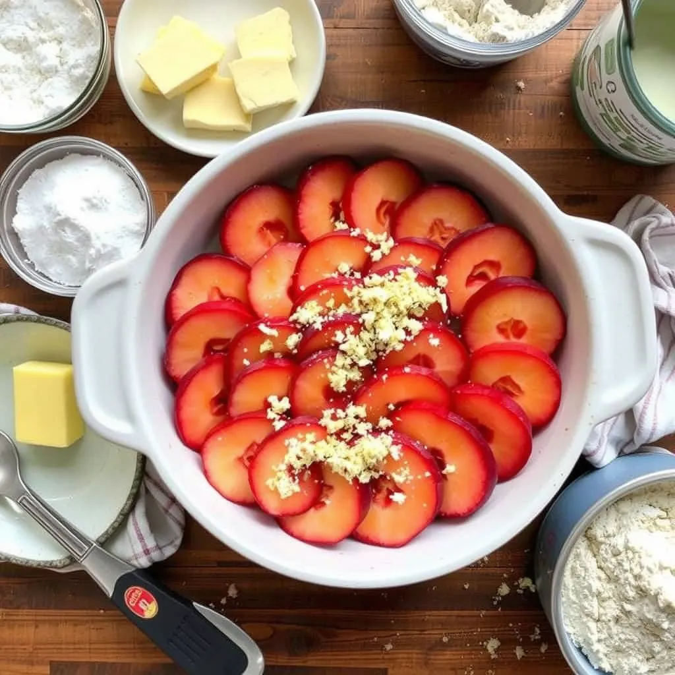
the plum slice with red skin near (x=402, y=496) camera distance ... 63.1 centimetres
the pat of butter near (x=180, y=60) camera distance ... 69.1 centimetres
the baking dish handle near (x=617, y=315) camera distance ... 61.2 centimetres
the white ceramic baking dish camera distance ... 64.2 centimetres
